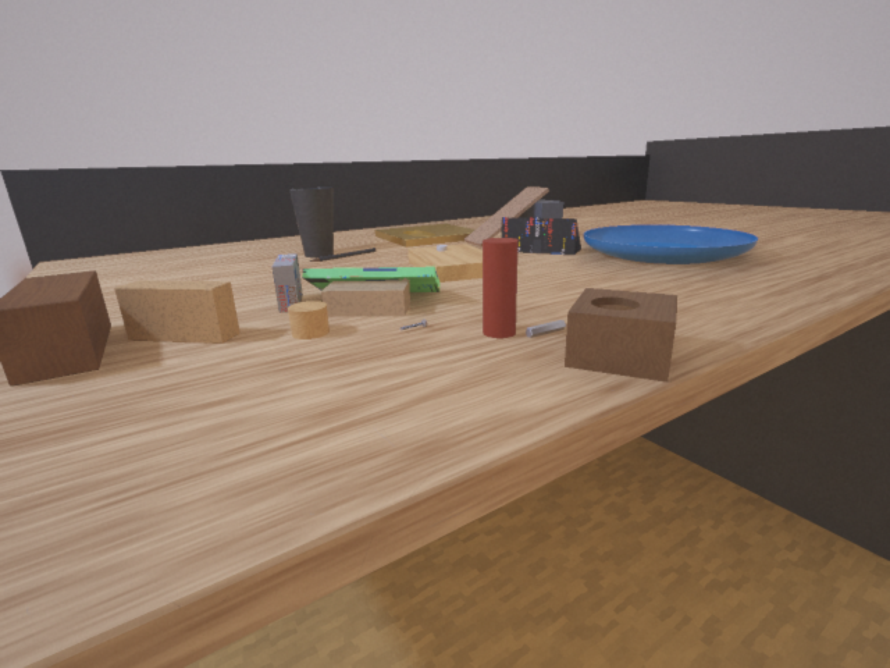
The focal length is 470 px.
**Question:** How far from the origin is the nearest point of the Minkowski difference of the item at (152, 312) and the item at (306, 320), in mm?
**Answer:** 49

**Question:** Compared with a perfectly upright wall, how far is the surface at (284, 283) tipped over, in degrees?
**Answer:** 0

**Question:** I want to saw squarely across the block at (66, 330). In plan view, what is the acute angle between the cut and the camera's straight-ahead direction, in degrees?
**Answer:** 60

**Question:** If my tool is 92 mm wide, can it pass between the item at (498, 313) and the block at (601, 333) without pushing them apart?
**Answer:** no

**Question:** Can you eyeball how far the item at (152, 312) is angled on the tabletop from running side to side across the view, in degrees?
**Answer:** 9

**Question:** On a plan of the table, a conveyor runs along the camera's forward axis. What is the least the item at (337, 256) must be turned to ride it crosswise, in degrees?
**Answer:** 45

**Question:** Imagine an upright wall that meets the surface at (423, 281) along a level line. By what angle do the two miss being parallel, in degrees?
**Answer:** 61

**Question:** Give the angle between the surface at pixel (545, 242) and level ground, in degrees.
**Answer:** 90

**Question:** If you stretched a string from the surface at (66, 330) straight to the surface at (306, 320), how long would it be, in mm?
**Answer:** 166

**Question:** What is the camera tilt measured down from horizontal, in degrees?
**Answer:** 20

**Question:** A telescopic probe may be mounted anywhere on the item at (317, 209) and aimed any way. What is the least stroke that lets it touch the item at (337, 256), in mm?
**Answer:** 26

